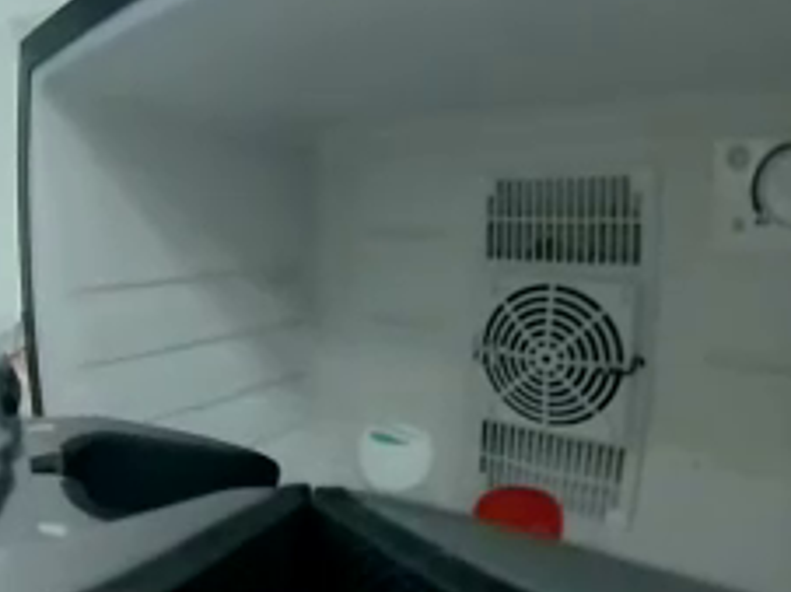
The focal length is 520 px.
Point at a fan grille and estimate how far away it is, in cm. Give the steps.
Position in the image: (547, 352)
Opposite edges: (499, 302), (606, 408)
Span in pixels = √((606 - 499)² + (408 - 302)²) = 151 px
True span ≈ 8.4 cm
Depth = focal length × true span / span in pixels = 520 × 8.4 / 151 = 28.9 cm
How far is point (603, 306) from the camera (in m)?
0.258
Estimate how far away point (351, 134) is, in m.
0.369
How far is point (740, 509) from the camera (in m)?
0.211
